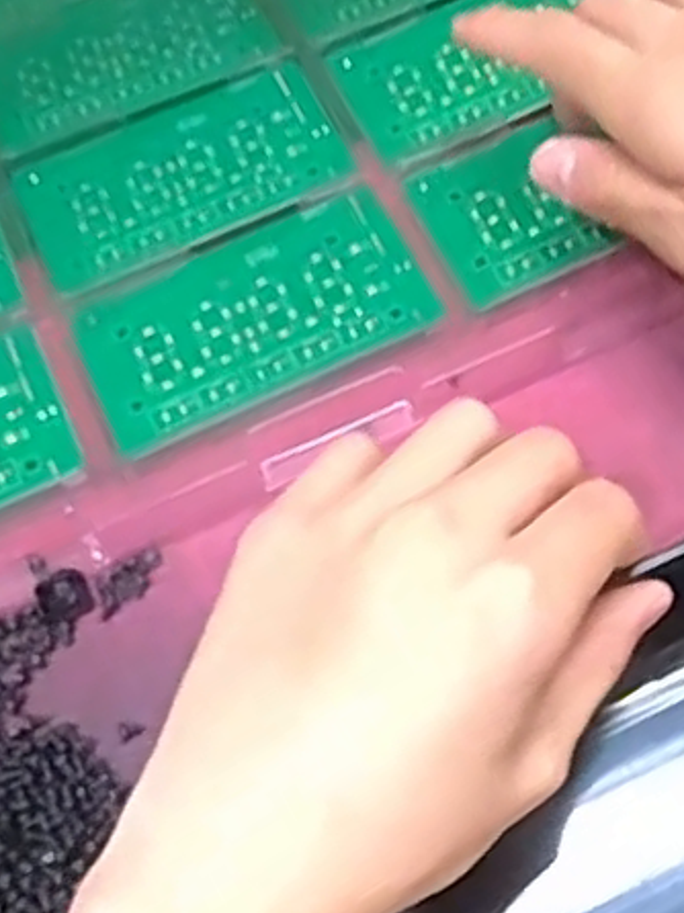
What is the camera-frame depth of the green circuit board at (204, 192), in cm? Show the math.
Edges: (33, 236), (327, 116)
True size across the view ≈ 10.8 cm
Size in pixels = √((327 − 33)² + (236 − 116)²) = 318 px
Focal length ≈ 1180 px
Distance = focal length × true size / size in pixels = 1180 × 10.8 / 318 = 40.1 cm
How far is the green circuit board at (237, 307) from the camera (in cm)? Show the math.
Edges: (94, 389), (406, 249)
True size across the view ≈ 10.7 cm
Size in pixels = √((406 − 94)² + (389 − 249)²) = 342 px
Distance = focal length × true size / size in pixels = 1180 × 10.7 / 342 = 36.9 cm
